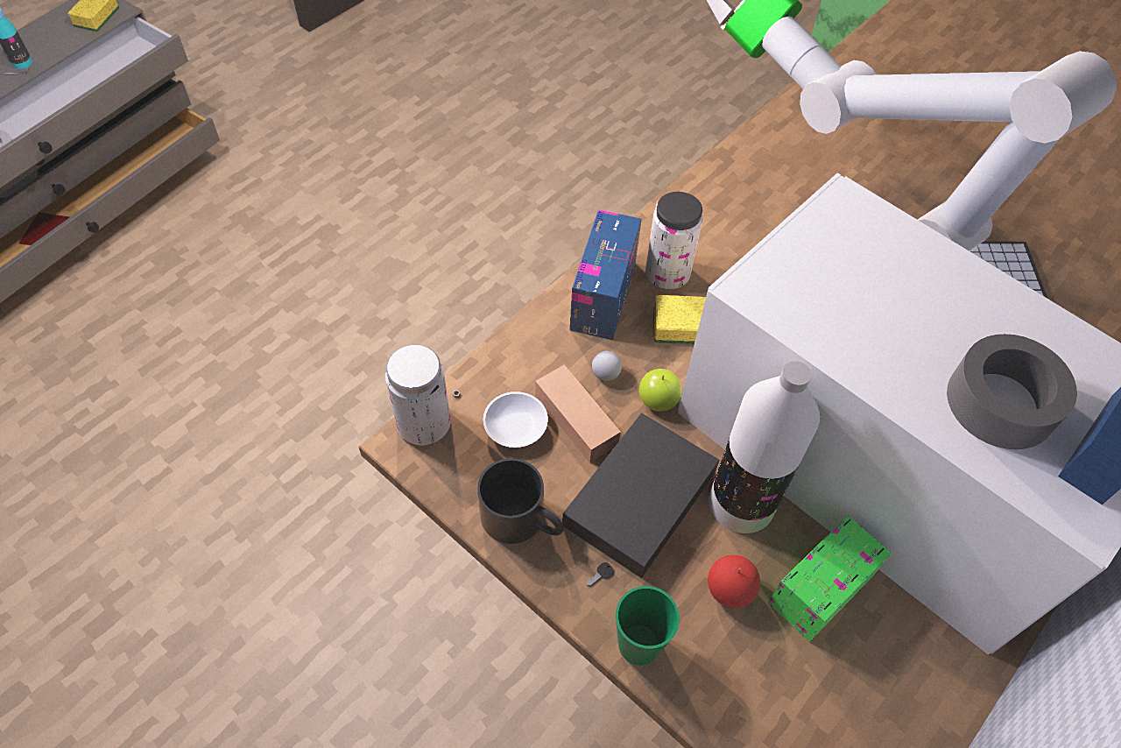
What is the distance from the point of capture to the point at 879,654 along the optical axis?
3.729 ft

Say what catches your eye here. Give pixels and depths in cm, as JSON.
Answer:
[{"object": "block", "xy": [577, 413], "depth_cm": 127.2}]

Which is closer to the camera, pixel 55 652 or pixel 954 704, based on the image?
pixel 954 704

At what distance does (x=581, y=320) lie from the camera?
1366mm

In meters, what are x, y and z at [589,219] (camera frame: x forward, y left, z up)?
(2.617, -0.082, 0.432)

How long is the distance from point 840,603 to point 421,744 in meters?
1.059

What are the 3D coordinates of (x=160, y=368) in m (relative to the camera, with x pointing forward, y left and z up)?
(2.307, 0.985, 0.014)

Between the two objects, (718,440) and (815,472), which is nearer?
(815,472)

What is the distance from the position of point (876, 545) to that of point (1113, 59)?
1233 millimetres

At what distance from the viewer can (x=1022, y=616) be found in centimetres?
104.6

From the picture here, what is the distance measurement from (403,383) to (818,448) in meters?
0.514

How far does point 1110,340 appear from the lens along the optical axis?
3.500ft

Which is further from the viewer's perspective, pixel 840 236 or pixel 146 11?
pixel 146 11

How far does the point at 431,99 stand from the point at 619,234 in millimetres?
1708

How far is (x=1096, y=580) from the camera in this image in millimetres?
1081

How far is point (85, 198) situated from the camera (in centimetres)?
248.5

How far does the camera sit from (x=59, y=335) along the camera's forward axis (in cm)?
235.4

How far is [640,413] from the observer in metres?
1.274
